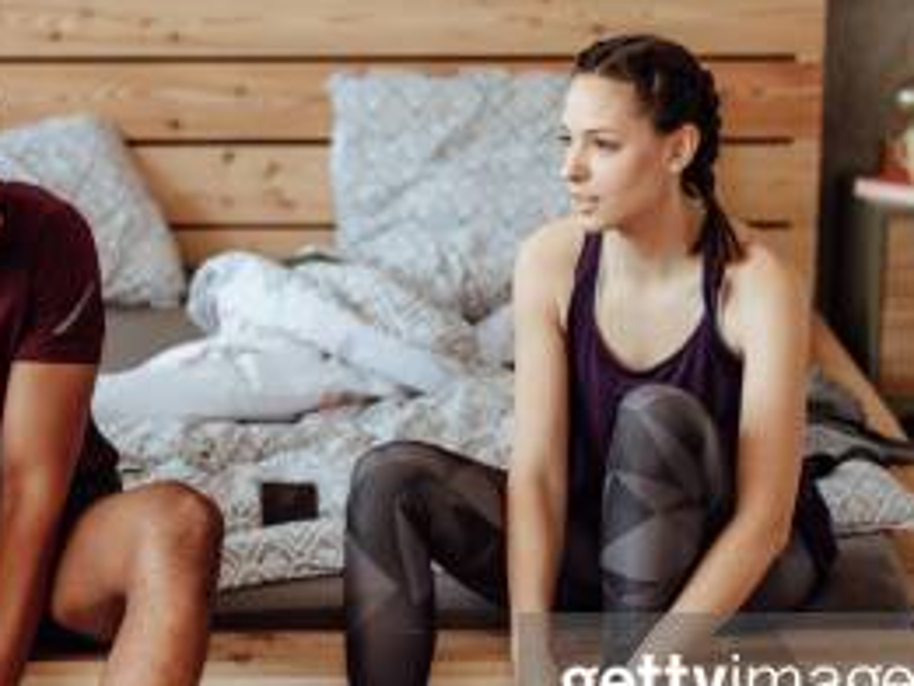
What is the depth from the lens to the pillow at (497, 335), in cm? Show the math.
Opposite edges: (504, 303), (507, 368)
Physical size across the view ≈ 9.8 cm
Size in the image = √((507 − 504)² + (368 − 303)²) = 65 px
Focal length ≈ 2730 px
Depth = focal length × physical size / size in the image = 2730 × 9.8 / 65 = 411.6 cm
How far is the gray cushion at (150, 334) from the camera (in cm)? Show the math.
Opposite edges: (105, 339), (198, 337)
Physical size across the view ≈ 14.5 cm
Size in the image = √((198 − 105)² + (339 − 337)²) = 93 px
Depth = focal length × physical size / size in the image = 2730 × 14.5 / 93 = 425.6 cm
